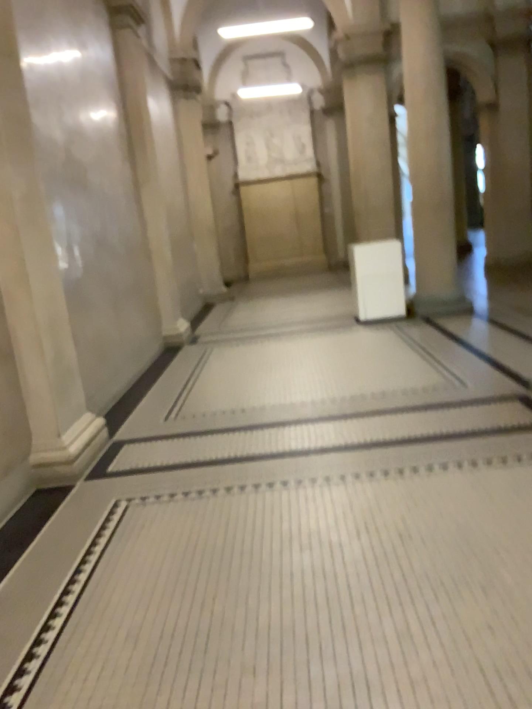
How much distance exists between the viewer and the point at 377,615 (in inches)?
85.3

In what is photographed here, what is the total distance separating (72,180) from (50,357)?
185 cm

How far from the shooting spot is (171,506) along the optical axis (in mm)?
3240

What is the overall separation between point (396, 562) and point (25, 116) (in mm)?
3261

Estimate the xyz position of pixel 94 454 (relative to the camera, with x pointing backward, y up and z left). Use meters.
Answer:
(-4.18, -0.71, 1.20)

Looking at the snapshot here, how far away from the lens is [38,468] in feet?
11.9

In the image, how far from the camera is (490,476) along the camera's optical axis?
315cm

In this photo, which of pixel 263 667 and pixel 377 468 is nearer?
pixel 263 667

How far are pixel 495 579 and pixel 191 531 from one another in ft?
4.62

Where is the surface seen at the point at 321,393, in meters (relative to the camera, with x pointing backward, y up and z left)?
(-4.94, -0.34, -0.45)

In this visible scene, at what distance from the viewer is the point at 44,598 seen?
2.50m

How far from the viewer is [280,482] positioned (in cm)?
339

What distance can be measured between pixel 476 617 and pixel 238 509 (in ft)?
4.45

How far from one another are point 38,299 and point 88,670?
7.47 feet

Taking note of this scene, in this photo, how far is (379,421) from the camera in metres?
4.19

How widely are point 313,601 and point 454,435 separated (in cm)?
183

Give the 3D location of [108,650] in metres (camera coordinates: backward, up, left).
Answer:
(-2.15, -1.07, 0.57)

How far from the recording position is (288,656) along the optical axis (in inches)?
79.5

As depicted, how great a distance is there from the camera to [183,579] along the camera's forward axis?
8.36 ft
